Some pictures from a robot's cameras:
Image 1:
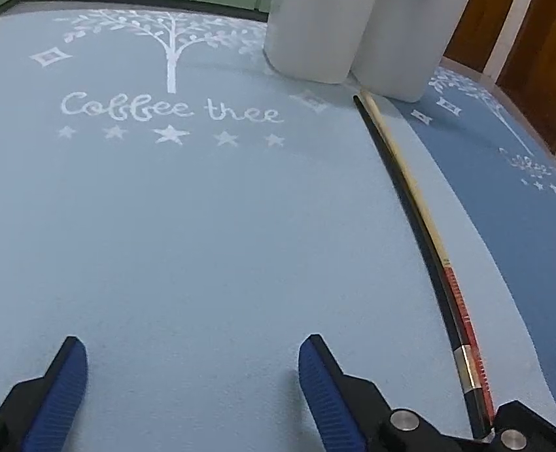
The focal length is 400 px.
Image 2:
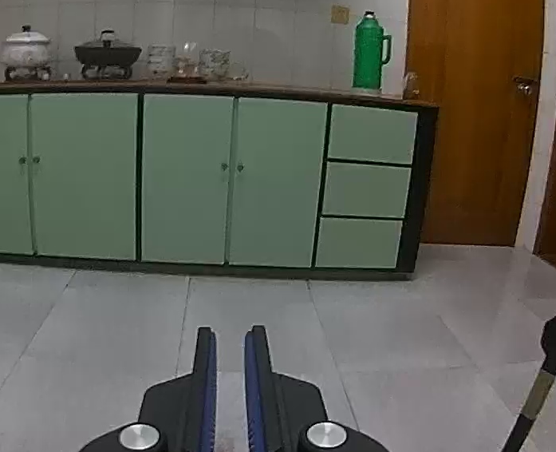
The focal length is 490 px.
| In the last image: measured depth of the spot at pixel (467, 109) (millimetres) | 2498 |
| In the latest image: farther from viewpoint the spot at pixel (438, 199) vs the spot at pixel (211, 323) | spot at pixel (438, 199) |
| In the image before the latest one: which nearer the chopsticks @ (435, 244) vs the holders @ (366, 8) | chopsticks |
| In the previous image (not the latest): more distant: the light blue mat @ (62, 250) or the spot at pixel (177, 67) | spot at pixel (177, 67) |
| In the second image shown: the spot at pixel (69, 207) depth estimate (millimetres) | 1882 |
